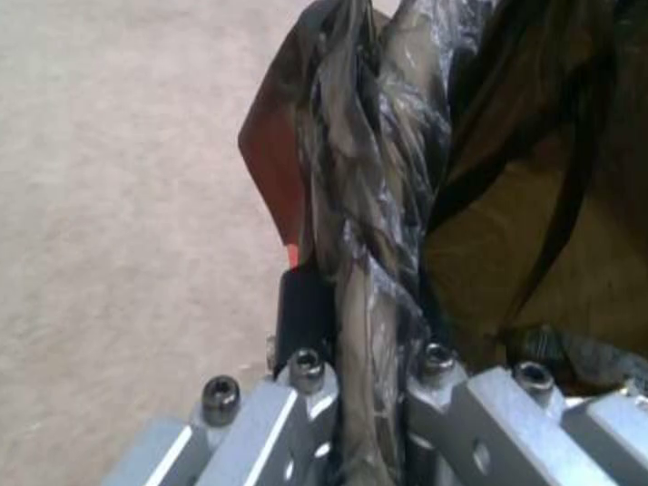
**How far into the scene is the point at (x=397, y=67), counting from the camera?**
13.8 cm

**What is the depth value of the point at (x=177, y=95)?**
66.0 cm

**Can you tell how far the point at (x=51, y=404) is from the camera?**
39.7 cm

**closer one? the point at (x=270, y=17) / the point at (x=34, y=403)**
The point at (x=34, y=403)

